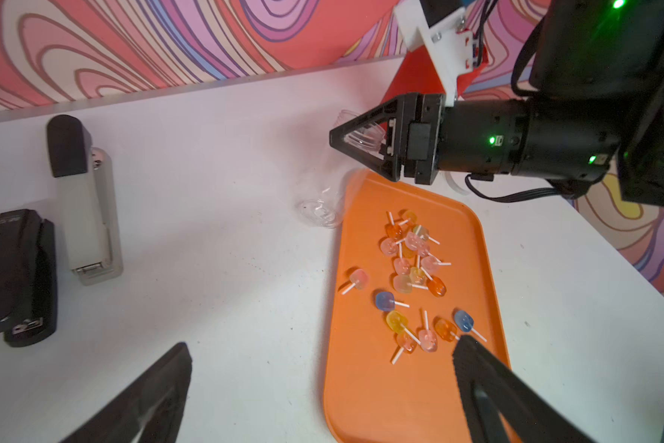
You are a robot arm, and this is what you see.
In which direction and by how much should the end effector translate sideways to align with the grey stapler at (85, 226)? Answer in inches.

Left: 8 inches.

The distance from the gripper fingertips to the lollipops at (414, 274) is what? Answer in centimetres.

About 26 centimetres.

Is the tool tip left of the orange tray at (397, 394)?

Yep.

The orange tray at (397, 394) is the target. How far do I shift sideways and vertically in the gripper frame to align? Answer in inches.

Right: 3 inches; down: 7 inches.

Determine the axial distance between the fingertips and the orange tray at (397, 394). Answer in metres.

About 0.09 metres.

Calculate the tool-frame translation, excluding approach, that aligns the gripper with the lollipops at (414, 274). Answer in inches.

Right: 5 inches; down: 5 inches.

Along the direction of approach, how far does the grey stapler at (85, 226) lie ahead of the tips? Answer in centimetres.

About 13 centimetres.

